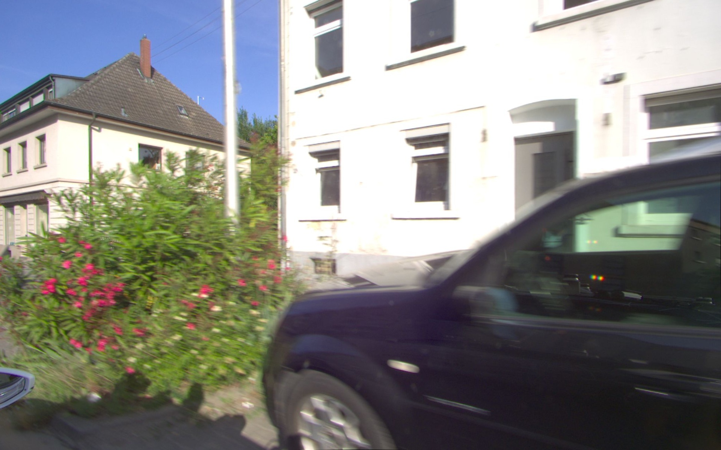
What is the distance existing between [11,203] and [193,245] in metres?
25.3

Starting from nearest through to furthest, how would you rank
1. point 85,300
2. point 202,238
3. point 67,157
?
1. point 85,300
2. point 202,238
3. point 67,157

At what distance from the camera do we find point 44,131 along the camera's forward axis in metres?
18.1

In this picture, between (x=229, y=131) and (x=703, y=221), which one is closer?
(x=703, y=221)

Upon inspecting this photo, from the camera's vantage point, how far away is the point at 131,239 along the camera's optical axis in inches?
135

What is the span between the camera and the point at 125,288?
3.46m

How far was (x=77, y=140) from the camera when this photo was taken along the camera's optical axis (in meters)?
17.6

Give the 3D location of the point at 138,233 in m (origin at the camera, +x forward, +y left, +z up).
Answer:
(3.43, 2.07, -0.01)

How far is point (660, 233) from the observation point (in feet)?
4.08

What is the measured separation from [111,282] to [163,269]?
53 centimetres

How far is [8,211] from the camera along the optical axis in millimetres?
21715

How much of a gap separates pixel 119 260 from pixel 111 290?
41.7 inches

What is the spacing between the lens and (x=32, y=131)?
62.2 ft

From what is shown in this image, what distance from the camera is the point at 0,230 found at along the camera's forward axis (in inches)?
868

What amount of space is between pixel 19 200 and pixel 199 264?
23742 mm

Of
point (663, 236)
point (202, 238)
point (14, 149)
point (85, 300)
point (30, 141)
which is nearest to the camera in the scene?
point (663, 236)

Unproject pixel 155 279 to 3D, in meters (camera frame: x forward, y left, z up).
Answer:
(3.97, 2.21, -0.50)

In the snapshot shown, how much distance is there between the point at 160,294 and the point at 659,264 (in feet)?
12.3

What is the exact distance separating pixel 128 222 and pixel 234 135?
1.39m

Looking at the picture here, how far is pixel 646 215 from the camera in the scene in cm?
134

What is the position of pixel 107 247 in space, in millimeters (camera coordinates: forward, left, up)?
(3632, 2494, -146)

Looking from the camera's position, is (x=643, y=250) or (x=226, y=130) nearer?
(x=643, y=250)

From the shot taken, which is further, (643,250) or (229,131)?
(229,131)
